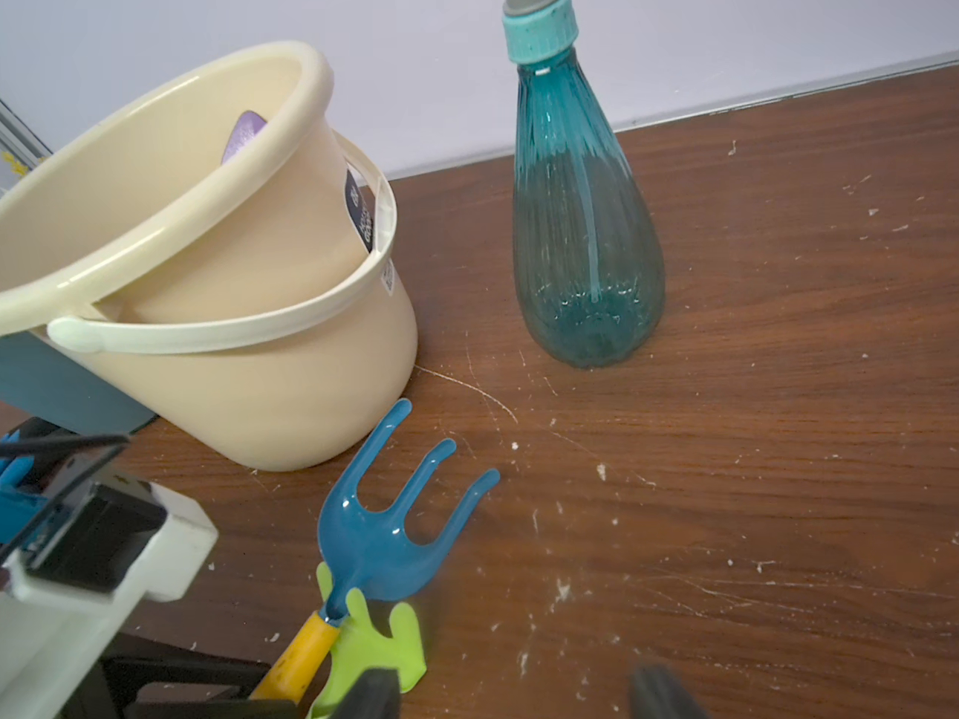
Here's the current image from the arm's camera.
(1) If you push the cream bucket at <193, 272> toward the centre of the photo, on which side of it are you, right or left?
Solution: left
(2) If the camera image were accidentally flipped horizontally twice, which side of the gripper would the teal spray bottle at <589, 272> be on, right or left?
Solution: right
